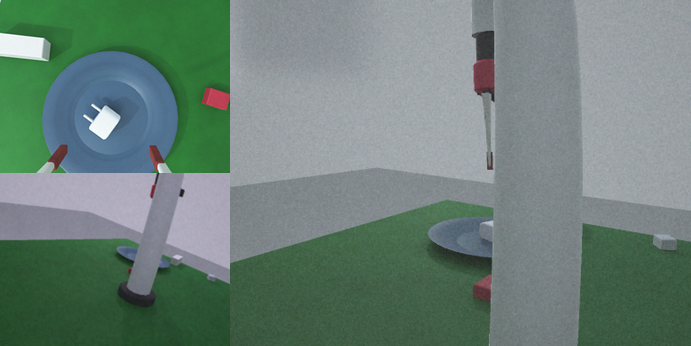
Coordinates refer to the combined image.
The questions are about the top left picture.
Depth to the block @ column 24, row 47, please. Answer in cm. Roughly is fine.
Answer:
about 21cm
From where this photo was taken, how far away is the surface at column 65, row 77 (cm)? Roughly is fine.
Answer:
about 23cm
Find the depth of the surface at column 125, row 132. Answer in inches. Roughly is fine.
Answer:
about 10in
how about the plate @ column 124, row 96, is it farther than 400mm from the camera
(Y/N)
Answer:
N
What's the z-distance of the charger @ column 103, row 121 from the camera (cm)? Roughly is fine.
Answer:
about 21cm
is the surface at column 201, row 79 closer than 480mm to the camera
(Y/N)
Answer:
Y
